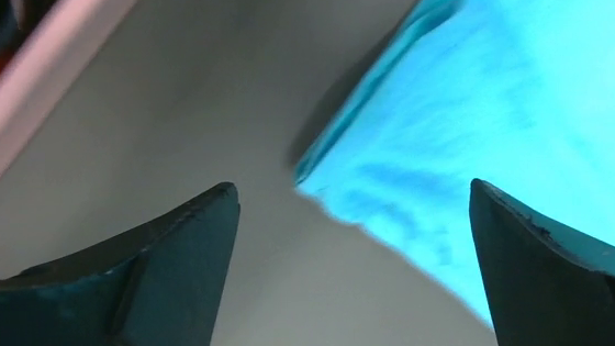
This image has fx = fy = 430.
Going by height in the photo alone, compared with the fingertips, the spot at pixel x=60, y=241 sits lower.
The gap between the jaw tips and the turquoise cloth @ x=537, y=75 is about 12.2 centimetres.
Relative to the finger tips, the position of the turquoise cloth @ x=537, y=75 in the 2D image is higher.
